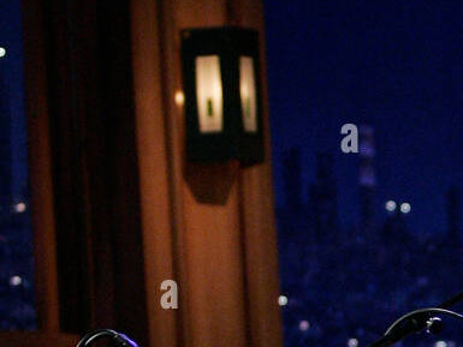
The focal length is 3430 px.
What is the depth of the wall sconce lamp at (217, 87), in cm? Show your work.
Edge pixels: (218, 27), (225, 163)
Actual span ≈ 33.6 cm
Span in pixels = √((225 - 218)² + (163 - 27)²) = 136 px
Distance = focal length × actual span / span in pixels = 3430 × 33.6 / 136 = 847.4 cm
